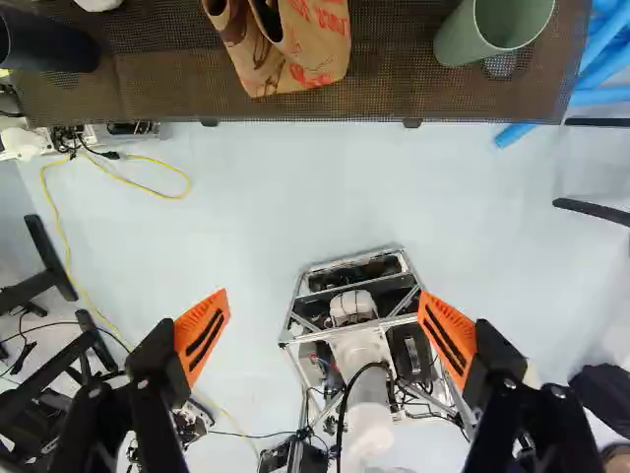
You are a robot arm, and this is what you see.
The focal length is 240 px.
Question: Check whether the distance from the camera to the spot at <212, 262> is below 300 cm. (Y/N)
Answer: Y

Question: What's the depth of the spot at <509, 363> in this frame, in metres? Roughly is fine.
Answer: 0.11 m.

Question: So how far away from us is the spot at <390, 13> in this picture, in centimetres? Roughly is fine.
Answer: The camera is 37 cm from the spot at <390, 13>.

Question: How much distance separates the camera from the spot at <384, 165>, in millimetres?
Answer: 1044 mm from the camera.

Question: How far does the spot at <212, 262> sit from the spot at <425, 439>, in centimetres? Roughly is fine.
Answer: It comes to 211 cm.

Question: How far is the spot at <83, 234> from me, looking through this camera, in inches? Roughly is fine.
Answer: 53 in or so.

